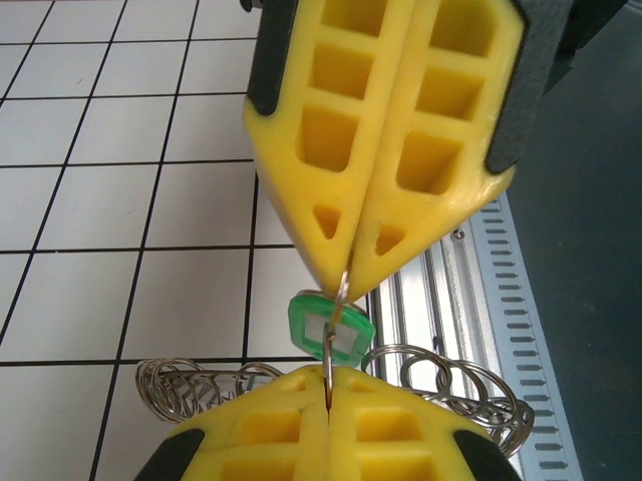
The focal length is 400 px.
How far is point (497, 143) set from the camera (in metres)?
0.07

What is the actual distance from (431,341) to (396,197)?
26.6 cm

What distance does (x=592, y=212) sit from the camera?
367mm

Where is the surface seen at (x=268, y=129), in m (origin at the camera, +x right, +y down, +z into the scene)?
(-0.009, -0.021, 0.073)

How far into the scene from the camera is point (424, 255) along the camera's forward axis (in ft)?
1.15

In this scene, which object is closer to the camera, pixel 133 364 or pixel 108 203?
pixel 133 364

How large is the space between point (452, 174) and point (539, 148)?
396 mm

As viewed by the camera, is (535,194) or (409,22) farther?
(535,194)

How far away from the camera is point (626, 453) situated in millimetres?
274

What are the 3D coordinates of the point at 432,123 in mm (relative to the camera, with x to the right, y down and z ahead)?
(20, -21, 71)

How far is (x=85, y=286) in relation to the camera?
34.0 cm

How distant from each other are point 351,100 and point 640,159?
1.504 feet

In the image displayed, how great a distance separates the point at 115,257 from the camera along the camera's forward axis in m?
0.35

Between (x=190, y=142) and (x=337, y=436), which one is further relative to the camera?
(x=190, y=142)

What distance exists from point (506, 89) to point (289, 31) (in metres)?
0.04

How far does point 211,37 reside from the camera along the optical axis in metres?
0.50

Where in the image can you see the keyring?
(176, 384)

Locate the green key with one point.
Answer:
(353,329)

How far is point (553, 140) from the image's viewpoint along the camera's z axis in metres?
0.41
